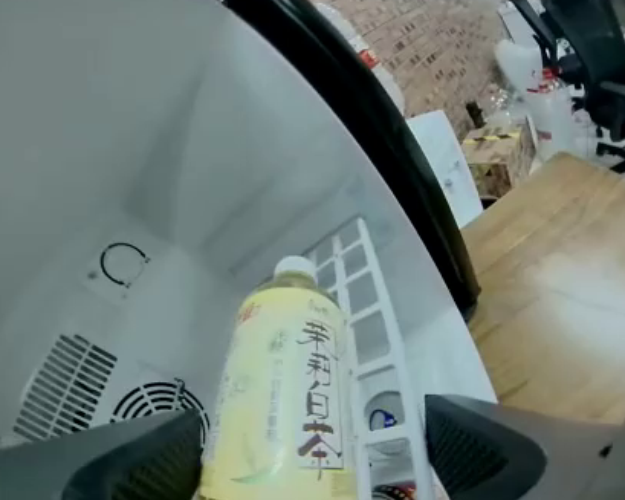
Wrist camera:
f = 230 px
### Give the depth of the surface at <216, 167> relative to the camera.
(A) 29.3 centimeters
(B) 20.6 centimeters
B

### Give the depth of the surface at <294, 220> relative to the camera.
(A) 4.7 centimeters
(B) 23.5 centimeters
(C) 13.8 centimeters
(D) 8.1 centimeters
B

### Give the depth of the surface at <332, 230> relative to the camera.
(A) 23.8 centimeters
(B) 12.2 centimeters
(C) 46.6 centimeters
A

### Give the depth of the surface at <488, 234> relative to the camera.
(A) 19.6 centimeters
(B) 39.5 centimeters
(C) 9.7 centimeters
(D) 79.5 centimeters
B

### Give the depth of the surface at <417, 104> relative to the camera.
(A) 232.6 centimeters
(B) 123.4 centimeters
B

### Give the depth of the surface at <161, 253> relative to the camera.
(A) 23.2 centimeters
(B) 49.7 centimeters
A

